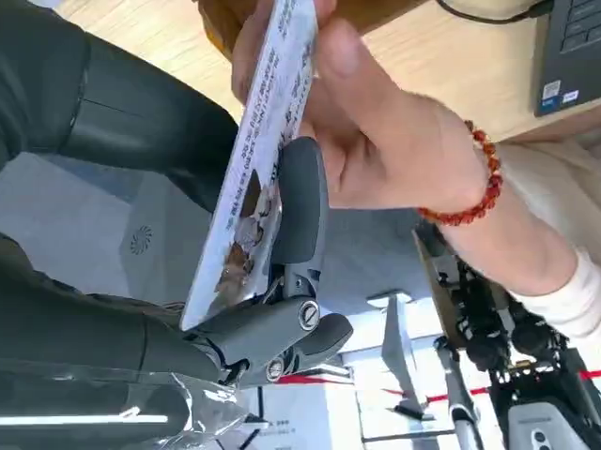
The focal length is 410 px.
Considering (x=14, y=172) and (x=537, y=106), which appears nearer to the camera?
(x=537, y=106)

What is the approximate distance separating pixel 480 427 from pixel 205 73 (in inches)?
73.13

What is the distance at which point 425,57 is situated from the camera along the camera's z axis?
17.32 inches

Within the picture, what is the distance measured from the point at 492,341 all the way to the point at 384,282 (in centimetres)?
189.5

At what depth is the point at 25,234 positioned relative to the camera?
6.590ft

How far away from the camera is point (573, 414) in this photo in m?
1.49

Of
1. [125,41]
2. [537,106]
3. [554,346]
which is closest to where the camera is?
[125,41]

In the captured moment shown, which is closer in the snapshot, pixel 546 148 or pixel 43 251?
pixel 546 148

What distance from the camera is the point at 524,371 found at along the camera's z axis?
1.72 m

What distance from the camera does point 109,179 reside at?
173.8 cm

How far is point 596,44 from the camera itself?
17.51 inches

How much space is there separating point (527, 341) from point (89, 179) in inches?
74.31

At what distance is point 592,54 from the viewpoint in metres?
0.46

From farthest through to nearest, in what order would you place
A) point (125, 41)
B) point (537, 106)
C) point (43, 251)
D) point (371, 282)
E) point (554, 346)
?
1. point (371, 282)
2. point (43, 251)
3. point (554, 346)
4. point (537, 106)
5. point (125, 41)

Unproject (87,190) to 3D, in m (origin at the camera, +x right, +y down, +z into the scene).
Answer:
(-0.971, -0.157, 1.776)

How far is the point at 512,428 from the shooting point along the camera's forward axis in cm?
154.5

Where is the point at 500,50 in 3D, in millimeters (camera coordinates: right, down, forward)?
(211, -186, 447)

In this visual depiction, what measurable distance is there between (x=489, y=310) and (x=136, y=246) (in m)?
1.50

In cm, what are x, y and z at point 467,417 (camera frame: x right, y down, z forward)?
(68.4, 79.8, 172.2)

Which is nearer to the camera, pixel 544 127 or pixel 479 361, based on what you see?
pixel 544 127

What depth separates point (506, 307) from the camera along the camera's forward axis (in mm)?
1828

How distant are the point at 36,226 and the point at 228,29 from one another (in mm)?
2139

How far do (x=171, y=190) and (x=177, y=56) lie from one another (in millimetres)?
913
